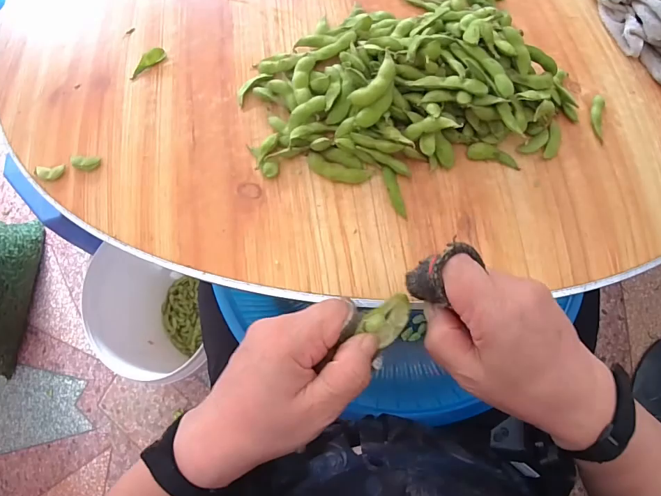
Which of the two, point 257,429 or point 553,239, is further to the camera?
point 553,239

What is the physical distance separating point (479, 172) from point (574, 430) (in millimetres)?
196

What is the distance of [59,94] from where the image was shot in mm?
375

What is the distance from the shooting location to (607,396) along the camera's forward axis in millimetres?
207

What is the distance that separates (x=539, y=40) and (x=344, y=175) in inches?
9.37

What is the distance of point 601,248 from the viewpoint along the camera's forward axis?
0.946ft

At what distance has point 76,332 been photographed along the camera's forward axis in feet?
3.625

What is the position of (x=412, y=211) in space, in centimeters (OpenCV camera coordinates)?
(5.9, -2.8, 30.7)

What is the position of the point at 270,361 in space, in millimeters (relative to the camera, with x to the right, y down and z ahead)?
(-31, 58, 211)

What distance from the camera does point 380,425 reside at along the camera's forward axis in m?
0.339

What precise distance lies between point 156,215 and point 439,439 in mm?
306

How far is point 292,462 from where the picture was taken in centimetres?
25.8

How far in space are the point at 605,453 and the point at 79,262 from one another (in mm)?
1356

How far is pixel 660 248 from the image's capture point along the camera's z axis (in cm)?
28.3

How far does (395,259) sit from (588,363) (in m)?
0.149

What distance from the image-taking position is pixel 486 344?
0.209m

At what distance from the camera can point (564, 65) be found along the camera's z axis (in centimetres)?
32.8

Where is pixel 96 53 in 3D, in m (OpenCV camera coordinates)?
(-0.247, -0.223, 0.382)

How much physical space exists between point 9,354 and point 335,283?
1.318 meters
